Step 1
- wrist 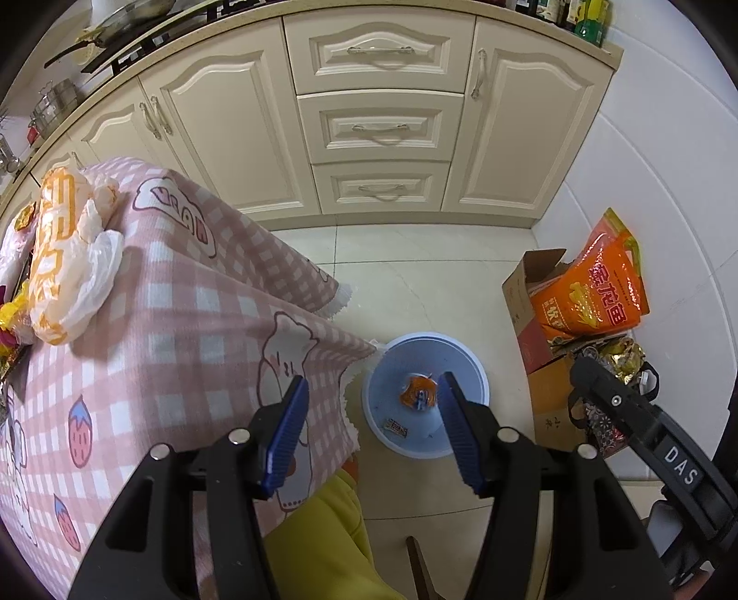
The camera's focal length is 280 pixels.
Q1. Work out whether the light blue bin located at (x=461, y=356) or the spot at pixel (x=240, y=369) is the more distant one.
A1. light blue bin located at (x=461, y=356)

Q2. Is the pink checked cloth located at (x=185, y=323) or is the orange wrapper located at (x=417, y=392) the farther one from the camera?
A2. orange wrapper

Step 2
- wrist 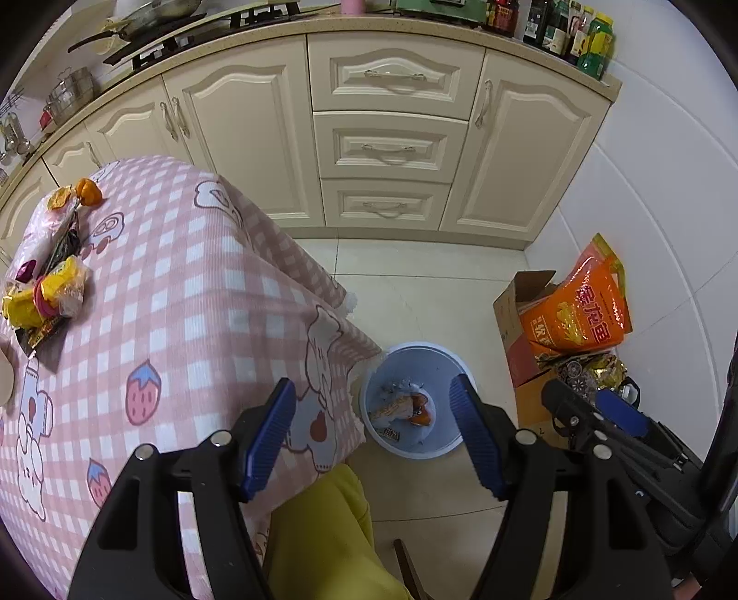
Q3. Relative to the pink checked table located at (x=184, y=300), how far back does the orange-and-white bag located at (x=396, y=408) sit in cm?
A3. 61

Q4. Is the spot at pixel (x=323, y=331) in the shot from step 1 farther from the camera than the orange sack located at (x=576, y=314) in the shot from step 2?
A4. nope

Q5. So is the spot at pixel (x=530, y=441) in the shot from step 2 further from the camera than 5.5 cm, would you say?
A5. yep

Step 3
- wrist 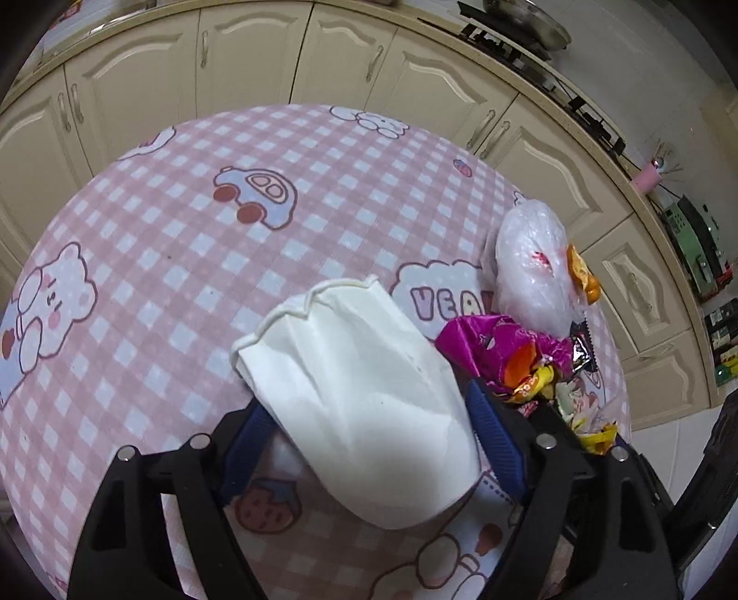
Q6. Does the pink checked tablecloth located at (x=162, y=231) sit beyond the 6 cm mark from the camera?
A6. yep

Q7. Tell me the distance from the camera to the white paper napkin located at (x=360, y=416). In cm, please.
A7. 9

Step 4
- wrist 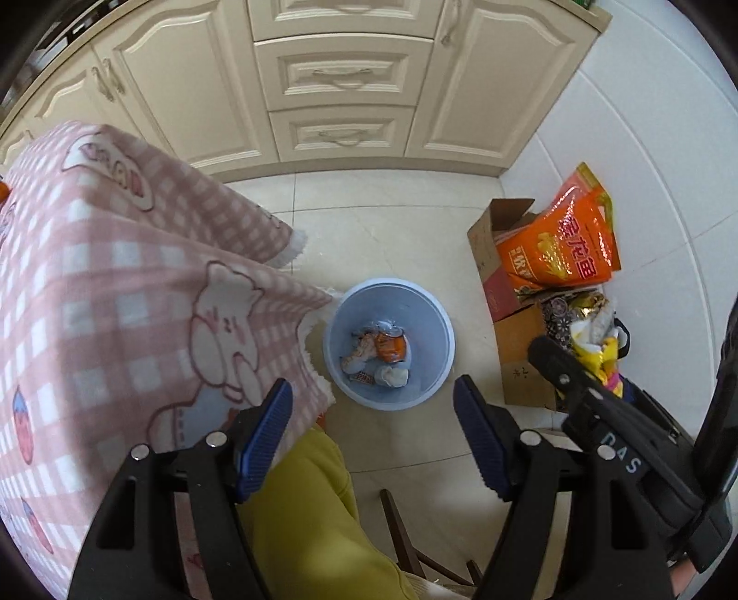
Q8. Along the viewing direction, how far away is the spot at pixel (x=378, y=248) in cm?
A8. 84

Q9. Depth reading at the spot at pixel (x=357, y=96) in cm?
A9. 58

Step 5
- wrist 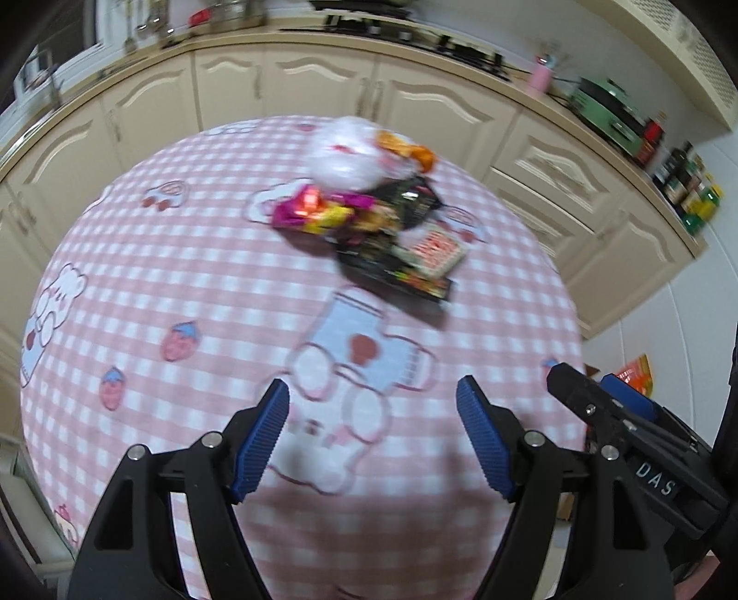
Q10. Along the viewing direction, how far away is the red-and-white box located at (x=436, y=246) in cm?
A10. 21

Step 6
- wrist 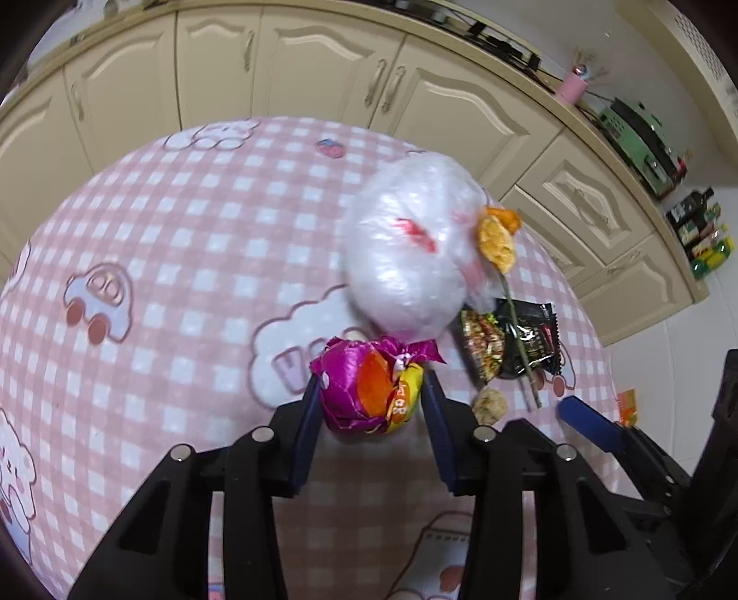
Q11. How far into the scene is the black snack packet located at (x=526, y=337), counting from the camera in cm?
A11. 16

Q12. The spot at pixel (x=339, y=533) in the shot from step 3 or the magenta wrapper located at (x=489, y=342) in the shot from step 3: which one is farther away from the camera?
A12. magenta wrapper located at (x=489, y=342) in the shot from step 3

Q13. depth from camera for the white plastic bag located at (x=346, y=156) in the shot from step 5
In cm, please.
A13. 21

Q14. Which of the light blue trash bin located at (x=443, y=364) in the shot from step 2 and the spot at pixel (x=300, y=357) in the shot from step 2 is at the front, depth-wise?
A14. spot at pixel (x=300, y=357) in the shot from step 2

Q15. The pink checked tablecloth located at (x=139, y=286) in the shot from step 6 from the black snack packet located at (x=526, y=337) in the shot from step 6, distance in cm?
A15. 23

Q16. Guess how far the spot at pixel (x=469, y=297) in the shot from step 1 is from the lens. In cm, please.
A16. 88

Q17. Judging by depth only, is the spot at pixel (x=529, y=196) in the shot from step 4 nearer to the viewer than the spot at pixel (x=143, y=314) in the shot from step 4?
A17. nope

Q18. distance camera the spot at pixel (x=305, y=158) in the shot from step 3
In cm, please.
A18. 18

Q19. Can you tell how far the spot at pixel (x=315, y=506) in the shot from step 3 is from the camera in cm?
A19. 10

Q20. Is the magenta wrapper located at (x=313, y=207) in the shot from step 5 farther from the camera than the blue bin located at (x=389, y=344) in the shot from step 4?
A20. nope

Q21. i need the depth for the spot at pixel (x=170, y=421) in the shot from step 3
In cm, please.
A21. 10

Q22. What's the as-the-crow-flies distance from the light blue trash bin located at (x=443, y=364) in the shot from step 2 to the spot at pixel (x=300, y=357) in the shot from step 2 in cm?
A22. 52

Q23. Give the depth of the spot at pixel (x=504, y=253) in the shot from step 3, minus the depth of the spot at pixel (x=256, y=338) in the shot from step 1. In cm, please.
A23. 2

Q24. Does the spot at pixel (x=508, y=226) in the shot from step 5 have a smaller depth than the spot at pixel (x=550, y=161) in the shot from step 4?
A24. yep

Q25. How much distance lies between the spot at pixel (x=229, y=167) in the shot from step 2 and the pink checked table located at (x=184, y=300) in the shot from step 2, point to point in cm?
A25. 81

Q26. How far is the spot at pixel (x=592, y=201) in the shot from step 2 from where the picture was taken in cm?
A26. 62

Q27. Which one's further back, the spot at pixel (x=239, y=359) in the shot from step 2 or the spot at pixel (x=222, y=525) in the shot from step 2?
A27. spot at pixel (x=239, y=359) in the shot from step 2

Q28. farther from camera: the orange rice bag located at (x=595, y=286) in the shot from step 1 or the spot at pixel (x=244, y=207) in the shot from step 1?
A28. spot at pixel (x=244, y=207) in the shot from step 1

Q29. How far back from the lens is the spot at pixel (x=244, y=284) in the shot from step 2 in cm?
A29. 14

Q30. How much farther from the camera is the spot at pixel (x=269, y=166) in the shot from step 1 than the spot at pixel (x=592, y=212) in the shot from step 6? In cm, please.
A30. 16

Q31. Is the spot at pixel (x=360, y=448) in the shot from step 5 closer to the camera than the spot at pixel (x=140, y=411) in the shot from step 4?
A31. nope

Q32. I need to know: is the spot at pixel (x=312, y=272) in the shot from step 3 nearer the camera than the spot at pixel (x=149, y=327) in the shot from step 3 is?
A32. nope

